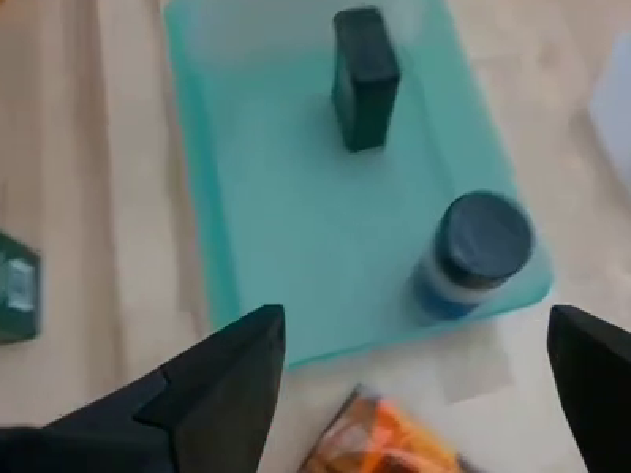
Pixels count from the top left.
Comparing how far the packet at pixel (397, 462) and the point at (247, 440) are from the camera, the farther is the packet at pixel (397, 462).
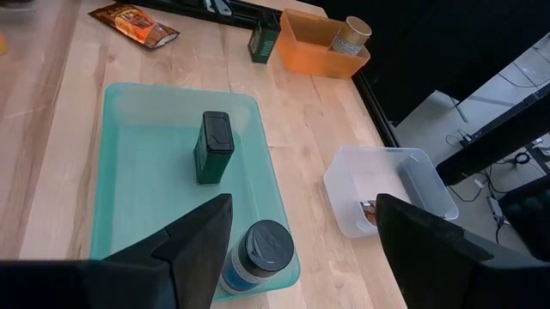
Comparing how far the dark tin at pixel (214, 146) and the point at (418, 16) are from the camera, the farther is the point at (418, 16).
